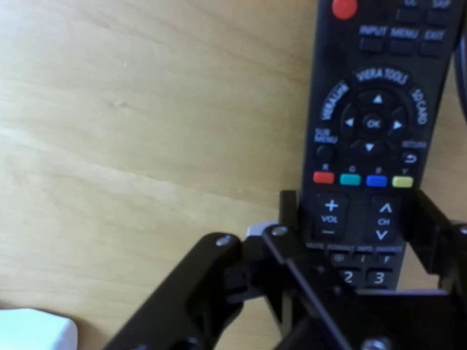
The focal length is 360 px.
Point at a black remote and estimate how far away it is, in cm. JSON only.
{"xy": [386, 39], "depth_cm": 12.9}
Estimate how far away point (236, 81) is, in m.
0.160
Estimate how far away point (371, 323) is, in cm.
7.4
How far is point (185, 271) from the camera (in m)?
0.101
